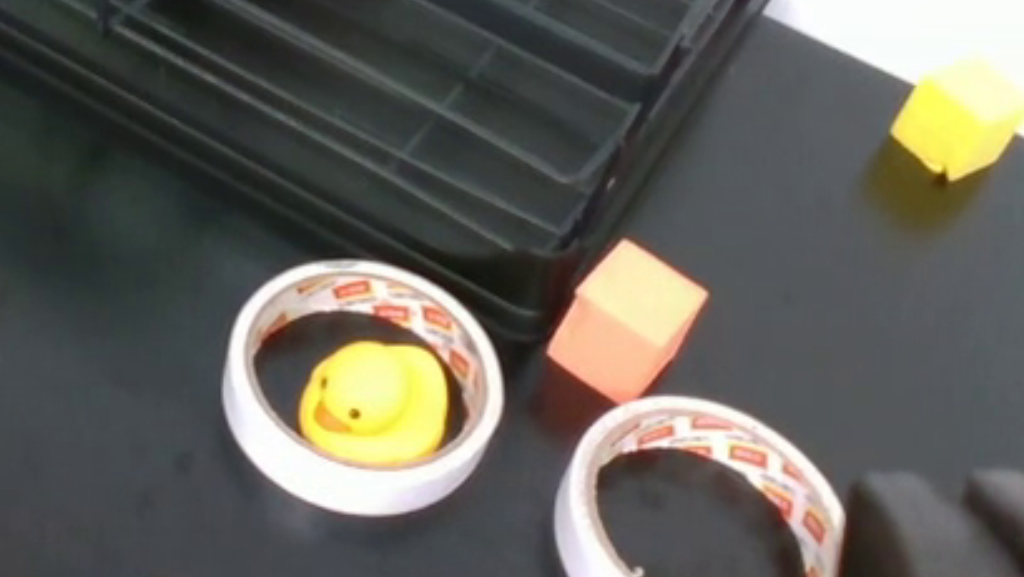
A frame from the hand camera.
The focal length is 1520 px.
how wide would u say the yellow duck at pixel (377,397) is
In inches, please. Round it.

2

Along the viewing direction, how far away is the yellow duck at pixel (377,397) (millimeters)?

481

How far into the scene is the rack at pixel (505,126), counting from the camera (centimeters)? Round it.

63

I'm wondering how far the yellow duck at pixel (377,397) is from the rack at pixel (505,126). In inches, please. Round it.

7

